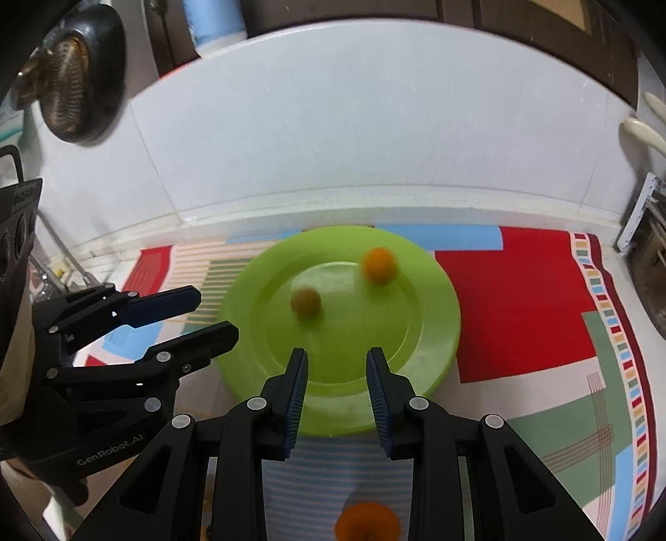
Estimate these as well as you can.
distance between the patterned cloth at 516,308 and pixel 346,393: 183 millimeters
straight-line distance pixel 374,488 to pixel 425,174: 294 millimeters
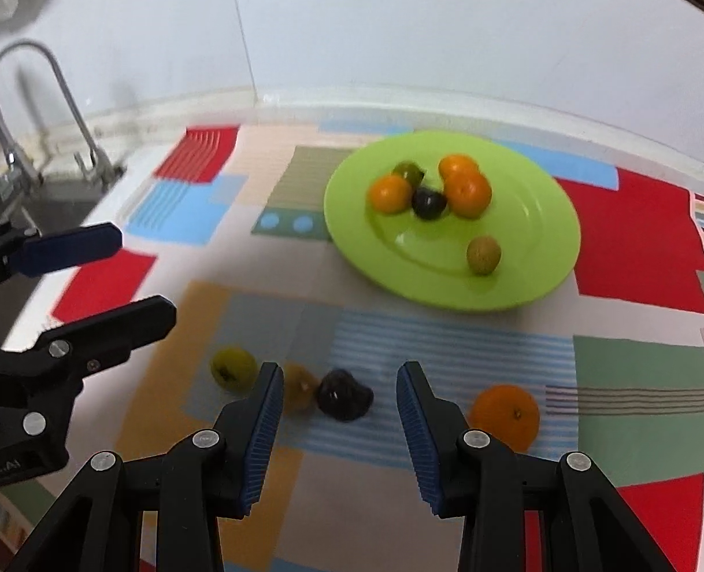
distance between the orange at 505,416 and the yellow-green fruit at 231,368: 153 millimeters
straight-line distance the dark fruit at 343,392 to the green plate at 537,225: 211 millimeters
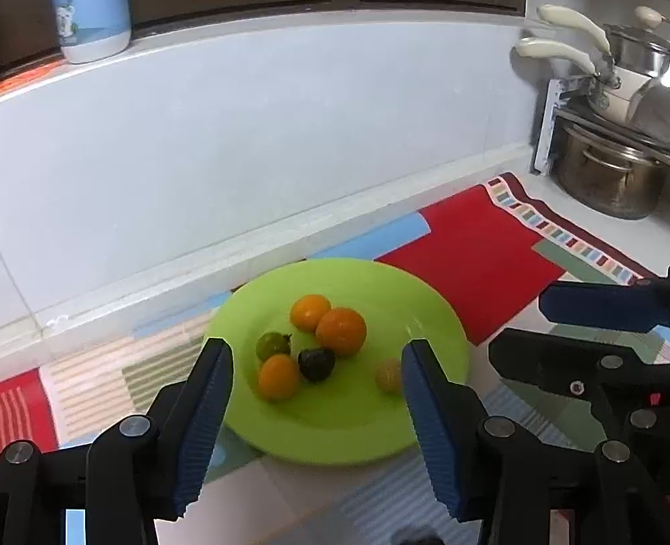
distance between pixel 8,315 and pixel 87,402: 106 millimeters
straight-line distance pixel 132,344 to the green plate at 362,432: 213 millimeters
